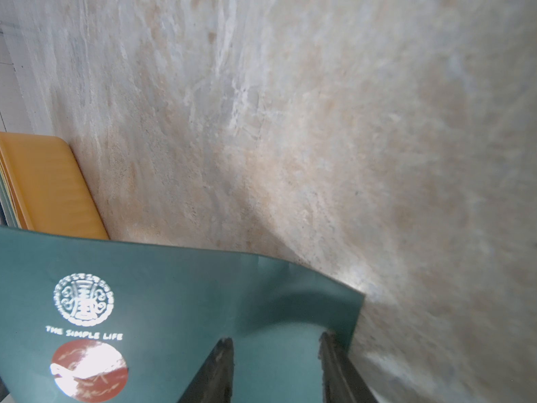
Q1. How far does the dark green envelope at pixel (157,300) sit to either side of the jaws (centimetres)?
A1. left by 6.1

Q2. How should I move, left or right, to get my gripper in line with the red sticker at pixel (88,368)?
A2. left

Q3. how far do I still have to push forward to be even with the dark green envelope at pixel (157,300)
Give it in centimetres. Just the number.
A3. 2.3

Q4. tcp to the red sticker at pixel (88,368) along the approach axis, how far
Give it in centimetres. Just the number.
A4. 1.3

